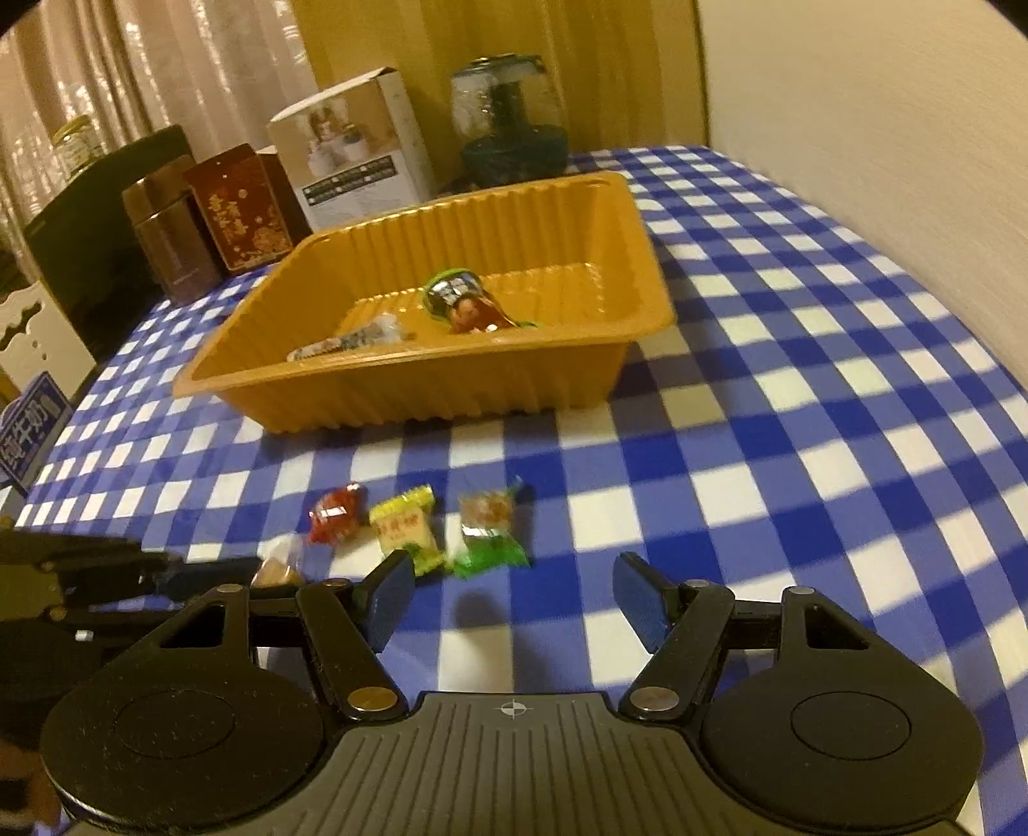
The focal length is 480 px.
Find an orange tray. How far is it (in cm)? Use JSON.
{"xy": [562, 251], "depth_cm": 34.1}
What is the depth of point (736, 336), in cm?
25.7
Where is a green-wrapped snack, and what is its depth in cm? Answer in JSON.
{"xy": [487, 512], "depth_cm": 19.0}
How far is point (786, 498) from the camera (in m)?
0.181
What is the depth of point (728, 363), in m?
0.243
